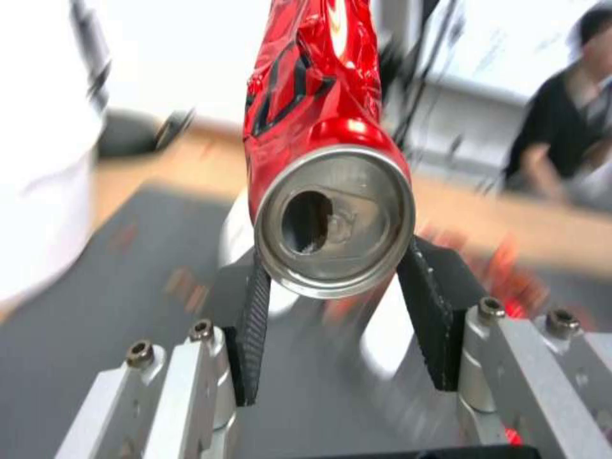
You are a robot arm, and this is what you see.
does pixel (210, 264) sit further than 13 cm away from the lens Yes
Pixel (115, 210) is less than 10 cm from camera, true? No
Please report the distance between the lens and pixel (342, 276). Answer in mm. 122 mm
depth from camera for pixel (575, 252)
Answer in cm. 29.8 cm
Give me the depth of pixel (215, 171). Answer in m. 0.349 m
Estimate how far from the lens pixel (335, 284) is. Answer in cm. 12.2 cm
